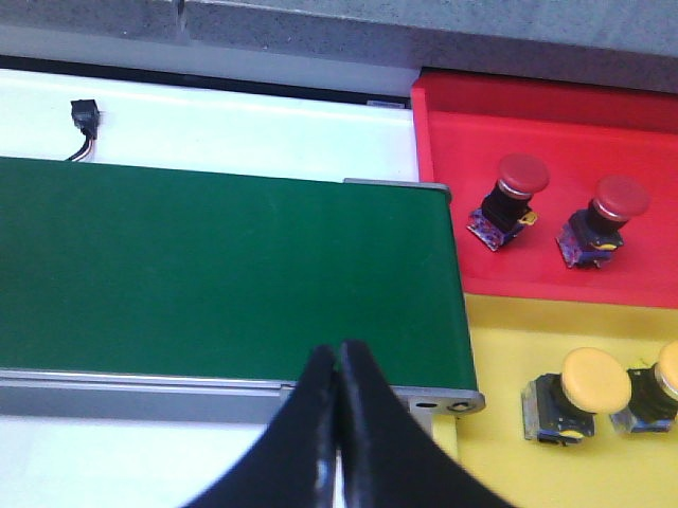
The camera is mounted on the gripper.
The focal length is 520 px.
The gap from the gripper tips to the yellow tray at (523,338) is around 30.2 cm.
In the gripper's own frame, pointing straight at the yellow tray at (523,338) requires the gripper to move down.
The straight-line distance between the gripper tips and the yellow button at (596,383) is 22.4 cm.
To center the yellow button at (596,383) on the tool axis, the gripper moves 13.8 cm to the right and 10.2 cm down.
